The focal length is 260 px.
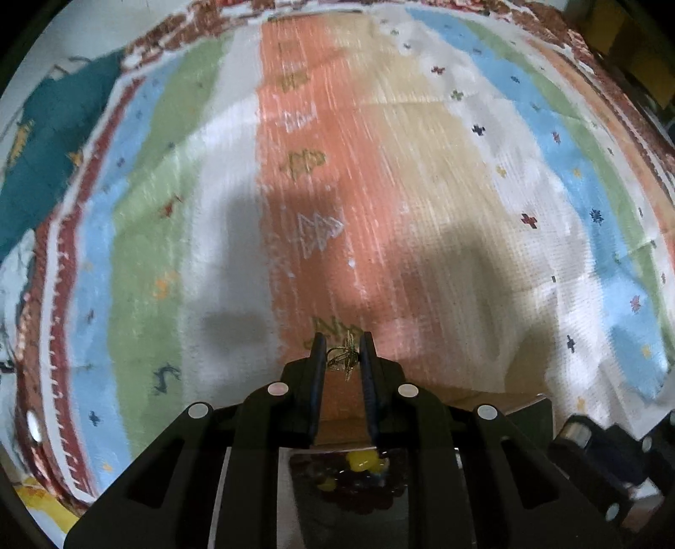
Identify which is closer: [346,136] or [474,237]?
[474,237]

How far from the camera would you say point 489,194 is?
0.20 meters

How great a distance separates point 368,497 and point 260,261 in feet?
0.63

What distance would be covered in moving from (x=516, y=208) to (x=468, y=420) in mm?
203

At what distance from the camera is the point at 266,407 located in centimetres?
6.8

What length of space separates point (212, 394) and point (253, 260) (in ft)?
0.34

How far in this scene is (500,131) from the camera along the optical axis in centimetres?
21.3

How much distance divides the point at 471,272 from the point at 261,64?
380 millimetres

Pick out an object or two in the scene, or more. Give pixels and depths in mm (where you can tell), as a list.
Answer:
- open black jewelry box (304, 498)
- striped cloth (422, 190): 198 mm

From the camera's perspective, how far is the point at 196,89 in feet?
0.86

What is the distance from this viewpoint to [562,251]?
174 mm

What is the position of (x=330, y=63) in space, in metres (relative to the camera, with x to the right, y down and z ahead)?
(-0.015, -0.279, 0.251)

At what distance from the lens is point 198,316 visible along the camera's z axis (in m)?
0.18

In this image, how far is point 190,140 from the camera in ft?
0.70

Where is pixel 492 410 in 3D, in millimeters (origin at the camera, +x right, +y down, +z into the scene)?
(47, 41, 63)

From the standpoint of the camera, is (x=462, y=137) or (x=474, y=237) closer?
(x=474, y=237)

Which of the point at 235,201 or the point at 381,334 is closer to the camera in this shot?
the point at 381,334

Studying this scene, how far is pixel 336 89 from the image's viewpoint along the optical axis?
23.7 centimetres
